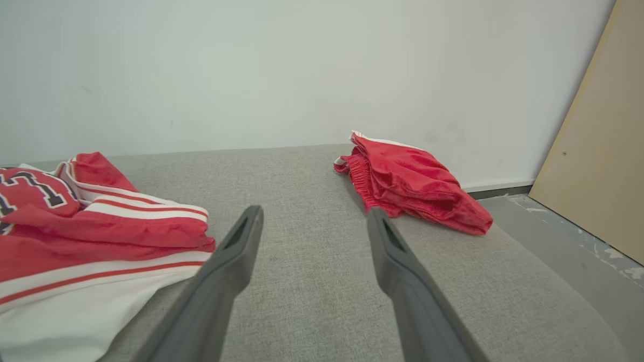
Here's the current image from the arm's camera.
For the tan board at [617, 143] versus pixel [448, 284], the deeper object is the tan board at [617, 143].
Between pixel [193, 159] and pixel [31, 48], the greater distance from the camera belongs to pixel [31, 48].
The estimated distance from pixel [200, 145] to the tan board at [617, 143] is 120.1 cm.
